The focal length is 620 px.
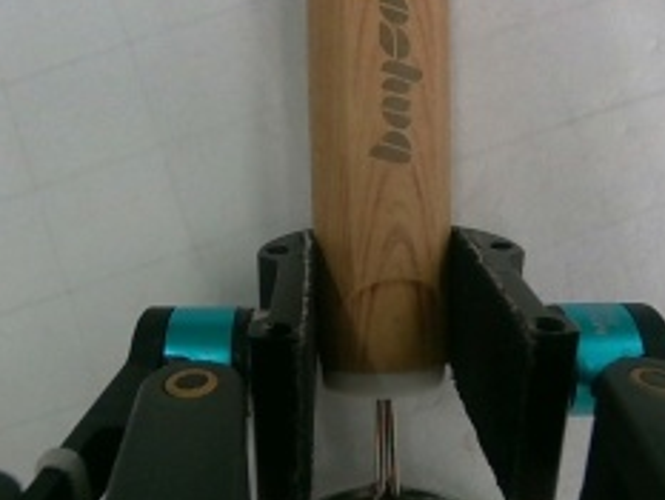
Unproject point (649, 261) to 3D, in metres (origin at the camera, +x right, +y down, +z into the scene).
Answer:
(0.056, 0.002, 0.111)

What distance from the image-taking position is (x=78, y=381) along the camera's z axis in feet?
0.354

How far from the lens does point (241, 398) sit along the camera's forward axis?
6.4 cm

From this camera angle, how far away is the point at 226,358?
0.242 ft

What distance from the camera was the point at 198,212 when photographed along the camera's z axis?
110 mm

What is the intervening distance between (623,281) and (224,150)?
7.5cm

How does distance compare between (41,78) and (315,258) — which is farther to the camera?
(41,78)

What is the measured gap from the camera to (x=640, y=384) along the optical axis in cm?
6.6

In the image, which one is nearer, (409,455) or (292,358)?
(292,358)

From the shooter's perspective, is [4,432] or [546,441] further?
[4,432]

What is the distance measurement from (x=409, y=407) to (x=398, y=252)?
0.035 m

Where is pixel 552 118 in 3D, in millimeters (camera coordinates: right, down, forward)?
(39, -24, 113)

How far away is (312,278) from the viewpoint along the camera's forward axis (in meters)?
0.088

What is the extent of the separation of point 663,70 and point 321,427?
88mm

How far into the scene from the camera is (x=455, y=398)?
0.108m

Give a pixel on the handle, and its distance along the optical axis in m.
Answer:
(381, 87), 0.085 m

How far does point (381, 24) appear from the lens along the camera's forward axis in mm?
85
